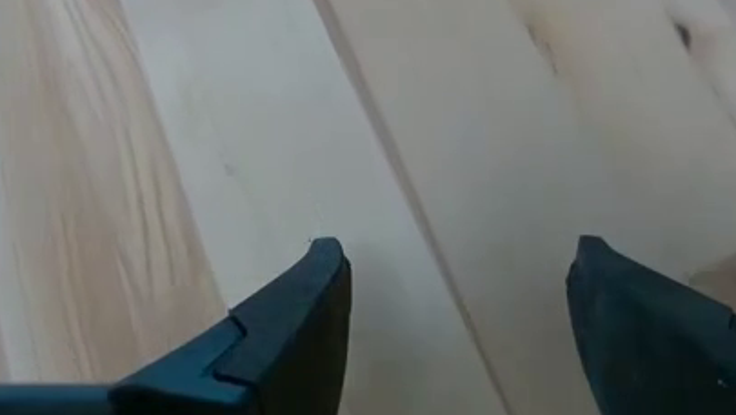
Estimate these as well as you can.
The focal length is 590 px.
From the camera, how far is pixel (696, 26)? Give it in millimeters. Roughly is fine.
134 millimetres
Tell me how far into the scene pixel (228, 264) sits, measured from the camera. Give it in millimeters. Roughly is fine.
127 millimetres
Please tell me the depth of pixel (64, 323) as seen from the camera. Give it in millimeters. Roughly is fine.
126 millimetres
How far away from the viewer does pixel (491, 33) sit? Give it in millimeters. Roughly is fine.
138 millimetres
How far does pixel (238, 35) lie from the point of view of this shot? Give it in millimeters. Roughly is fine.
143 millimetres
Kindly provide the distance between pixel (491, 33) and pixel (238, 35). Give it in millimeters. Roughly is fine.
61 millimetres
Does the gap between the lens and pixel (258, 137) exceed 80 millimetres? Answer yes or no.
yes
